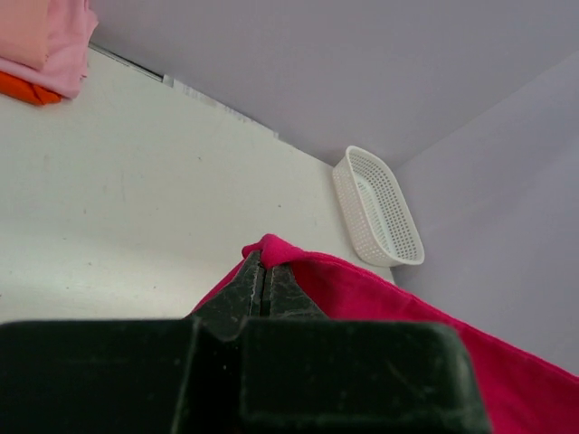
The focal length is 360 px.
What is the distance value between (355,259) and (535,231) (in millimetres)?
412

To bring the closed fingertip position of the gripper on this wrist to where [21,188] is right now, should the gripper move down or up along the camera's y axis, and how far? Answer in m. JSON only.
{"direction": "up", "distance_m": 0.060}

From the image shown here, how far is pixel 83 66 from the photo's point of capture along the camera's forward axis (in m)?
0.596

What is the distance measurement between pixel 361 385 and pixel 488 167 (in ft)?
3.447

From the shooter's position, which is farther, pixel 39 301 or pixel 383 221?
pixel 383 221

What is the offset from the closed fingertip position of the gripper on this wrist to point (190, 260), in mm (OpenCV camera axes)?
(-149, 51, 443)

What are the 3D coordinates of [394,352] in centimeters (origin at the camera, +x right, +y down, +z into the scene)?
(1.0, 1.2, 3.2)

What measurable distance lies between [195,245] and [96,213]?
0.164 m

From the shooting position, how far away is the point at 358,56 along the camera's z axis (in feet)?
2.608

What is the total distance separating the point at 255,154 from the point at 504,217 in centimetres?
62.6

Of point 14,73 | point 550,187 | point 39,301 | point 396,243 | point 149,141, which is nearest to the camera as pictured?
point 39,301

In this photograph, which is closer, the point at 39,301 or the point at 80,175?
the point at 39,301

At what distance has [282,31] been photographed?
72.9 centimetres

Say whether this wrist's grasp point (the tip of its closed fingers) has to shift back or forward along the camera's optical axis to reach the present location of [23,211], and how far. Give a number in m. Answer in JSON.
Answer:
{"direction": "forward", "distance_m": 0.313}

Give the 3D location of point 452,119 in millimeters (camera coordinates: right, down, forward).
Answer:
(476, -282, 987)

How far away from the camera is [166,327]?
3.4 cm

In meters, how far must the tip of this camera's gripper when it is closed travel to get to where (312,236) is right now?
0.691

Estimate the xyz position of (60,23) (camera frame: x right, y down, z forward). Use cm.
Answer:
(-36.9, -32.5, 58.1)

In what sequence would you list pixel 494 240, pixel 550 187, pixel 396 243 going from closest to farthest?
pixel 550 187 → pixel 494 240 → pixel 396 243

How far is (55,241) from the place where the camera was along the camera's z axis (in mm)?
470

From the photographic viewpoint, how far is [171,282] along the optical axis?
1.809 feet

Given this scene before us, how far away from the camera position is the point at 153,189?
610 mm

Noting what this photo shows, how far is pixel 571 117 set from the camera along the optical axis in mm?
806

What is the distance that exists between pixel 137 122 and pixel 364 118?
57.9 cm

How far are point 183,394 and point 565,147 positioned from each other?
102.1cm

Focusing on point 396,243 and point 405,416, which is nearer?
point 405,416

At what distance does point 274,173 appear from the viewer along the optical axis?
857mm
